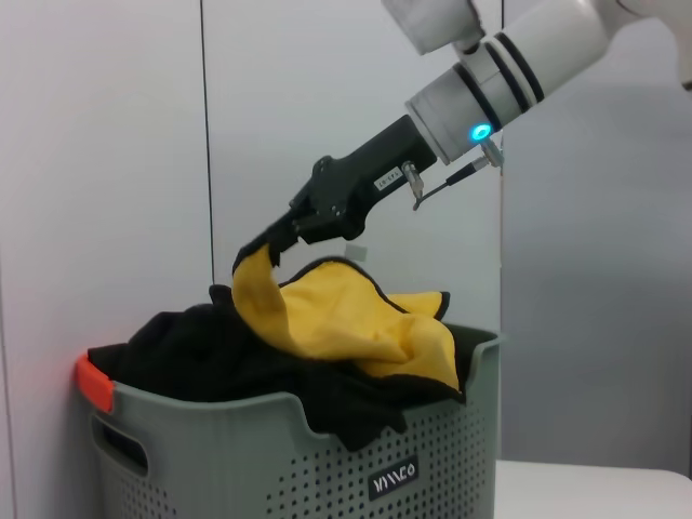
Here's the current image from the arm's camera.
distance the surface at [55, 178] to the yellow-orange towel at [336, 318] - 10.7 inches.
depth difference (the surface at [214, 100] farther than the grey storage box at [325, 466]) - 14.3 inches.
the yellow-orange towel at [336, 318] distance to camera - 23.2 inches.
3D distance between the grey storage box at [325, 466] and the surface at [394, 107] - 20.3 inches.
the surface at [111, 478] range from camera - 21.2 inches.
